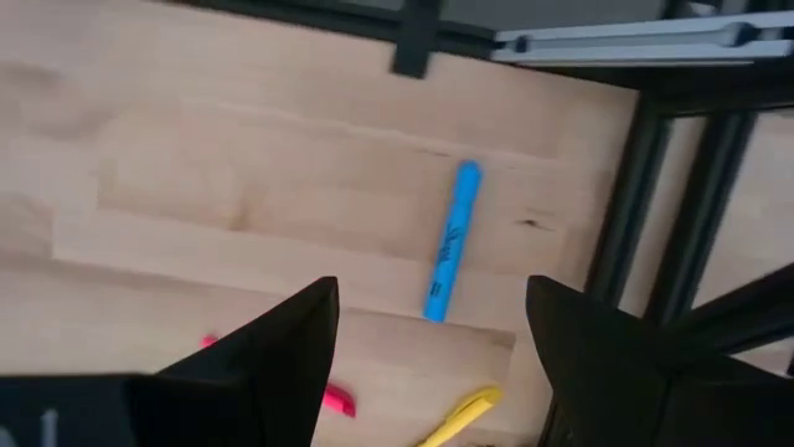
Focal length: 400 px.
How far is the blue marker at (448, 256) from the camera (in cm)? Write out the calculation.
True span: about 12.3 cm
Edge pixels: (433, 321), (472, 160)
Span in pixels = sqrt((472 - 433)^2 + (321 - 160)^2) = 166 px
Distance = focal length * true span / span in pixels = 400 * 12.3 / 166 = 29.6 cm
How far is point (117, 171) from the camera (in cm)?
29.9
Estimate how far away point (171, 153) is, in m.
0.296
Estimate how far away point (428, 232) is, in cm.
31.0
